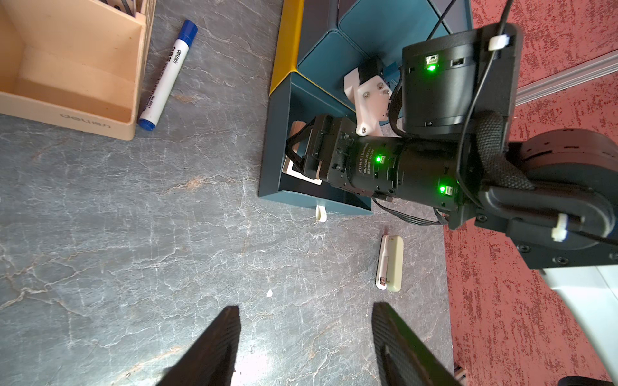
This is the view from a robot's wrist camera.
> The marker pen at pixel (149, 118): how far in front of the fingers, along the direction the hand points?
Approximately 18 cm.
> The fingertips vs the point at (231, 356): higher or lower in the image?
Higher.
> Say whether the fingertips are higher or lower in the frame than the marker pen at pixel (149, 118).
Lower.
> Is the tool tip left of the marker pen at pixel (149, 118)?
No.
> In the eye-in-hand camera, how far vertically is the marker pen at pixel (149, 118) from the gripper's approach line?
Up by 5 cm.
